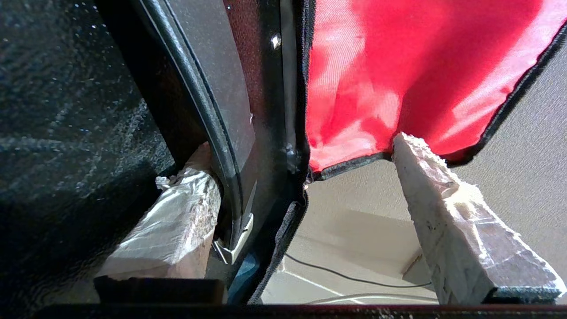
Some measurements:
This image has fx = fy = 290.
- what's the gap in depth from the spot at (526, 192) to the spot at (314, 235)
Measure in centimetres. Round it.
- ~30cm
- what's the gap in depth from the spot at (552, 118) to the spot at (375, 172)
Measure in centimetres. Round it.
- ~15cm
- What's the depth to the spot at (314, 208)? Measure in centimetres. Round it.
- ~53cm
- From this vantage point, how far off is the spot at (319, 211)? Measure in centimetres. Round it.
- ~52cm
- Report the depth value at the spot at (410, 285). Measure in centimetres. Round it.
- ~53cm
- I want to know how far the spot at (526, 192) is from the spot at (375, 172). Measure in centimetres. Round it.
- ~16cm
